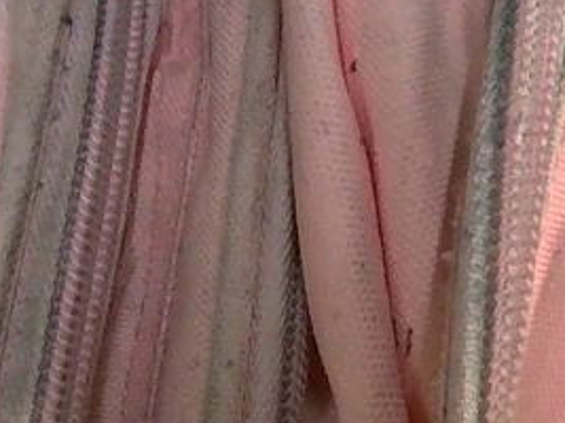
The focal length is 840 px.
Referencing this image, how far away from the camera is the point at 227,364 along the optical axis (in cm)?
10.9

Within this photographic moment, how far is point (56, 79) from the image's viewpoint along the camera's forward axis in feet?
0.39

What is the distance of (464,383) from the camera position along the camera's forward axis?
0.08 m

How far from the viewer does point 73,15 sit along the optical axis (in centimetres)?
12.0

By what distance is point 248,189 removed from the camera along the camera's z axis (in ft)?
0.37

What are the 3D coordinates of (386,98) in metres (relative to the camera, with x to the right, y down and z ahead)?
(0.013, -0.013, 0.101)

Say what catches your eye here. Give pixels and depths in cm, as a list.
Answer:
- zip track (485, 261): 8.3 cm

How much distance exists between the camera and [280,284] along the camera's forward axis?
4.16 inches

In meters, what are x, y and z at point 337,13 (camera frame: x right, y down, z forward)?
(0.007, -0.024, 0.106)

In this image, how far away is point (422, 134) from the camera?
0.10m

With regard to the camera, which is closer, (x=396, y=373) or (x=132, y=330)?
(x=396, y=373)

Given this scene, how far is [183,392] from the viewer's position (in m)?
0.11

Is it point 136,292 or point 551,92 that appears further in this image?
point 136,292

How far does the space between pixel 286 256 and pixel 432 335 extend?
0.02 metres

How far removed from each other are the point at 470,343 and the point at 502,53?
0.103 ft
